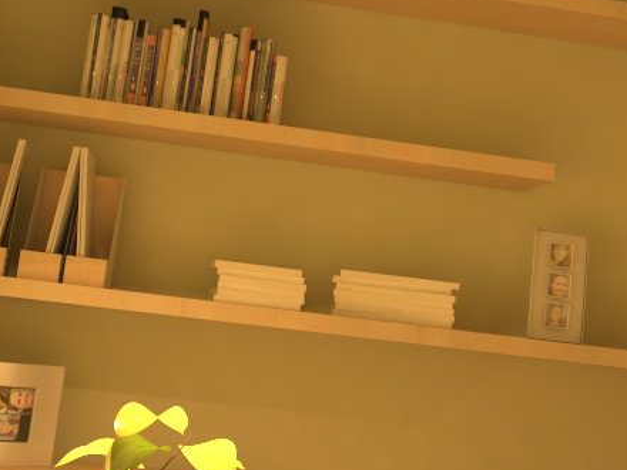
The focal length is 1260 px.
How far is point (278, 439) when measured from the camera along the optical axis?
10.0ft

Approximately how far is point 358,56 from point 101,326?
2.95 feet

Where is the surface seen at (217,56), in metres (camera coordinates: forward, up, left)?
(2.85, 0.40, 0.22)

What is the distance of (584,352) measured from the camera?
2.83 metres

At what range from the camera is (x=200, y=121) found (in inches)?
109

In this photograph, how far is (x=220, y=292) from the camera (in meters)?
2.77

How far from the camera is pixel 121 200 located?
9.69 feet

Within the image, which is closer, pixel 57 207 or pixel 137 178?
pixel 57 207

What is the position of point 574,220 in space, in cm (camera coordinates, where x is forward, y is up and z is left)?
(315, 4, -66)

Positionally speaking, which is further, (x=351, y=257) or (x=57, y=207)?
(x=351, y=257)

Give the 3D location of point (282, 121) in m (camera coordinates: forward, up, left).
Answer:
(3.09, 0.28, 0.07)

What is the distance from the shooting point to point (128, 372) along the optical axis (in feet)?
9.95

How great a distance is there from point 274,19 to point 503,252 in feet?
2.66

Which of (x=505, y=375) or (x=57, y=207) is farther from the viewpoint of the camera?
(x=505, y=375)

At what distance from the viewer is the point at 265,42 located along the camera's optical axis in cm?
287

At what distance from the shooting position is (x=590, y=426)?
313 cm

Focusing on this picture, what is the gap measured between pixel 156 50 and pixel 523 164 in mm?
868

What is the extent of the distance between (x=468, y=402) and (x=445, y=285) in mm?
395

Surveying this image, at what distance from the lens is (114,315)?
9.96 feet

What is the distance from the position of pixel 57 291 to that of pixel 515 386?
44.7 inches

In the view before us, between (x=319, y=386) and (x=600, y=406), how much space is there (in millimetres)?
704
